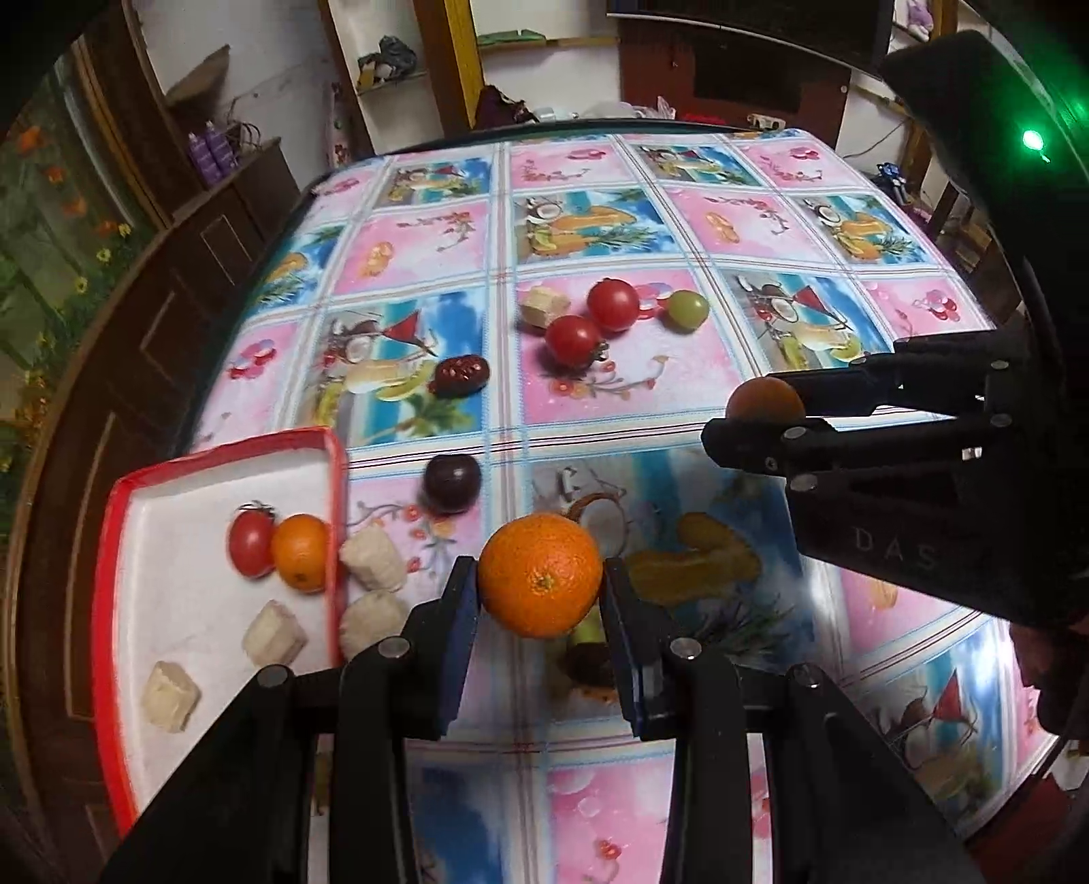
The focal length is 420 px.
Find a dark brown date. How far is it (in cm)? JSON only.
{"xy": [459, 375], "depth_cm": 21.3}
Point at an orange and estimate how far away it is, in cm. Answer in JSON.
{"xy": [538, 572], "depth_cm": 10.2}
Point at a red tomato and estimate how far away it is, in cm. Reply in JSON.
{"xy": [610, 302], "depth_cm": 21.8}
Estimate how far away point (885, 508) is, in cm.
5.9
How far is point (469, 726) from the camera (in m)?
0.146
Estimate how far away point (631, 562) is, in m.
0.174
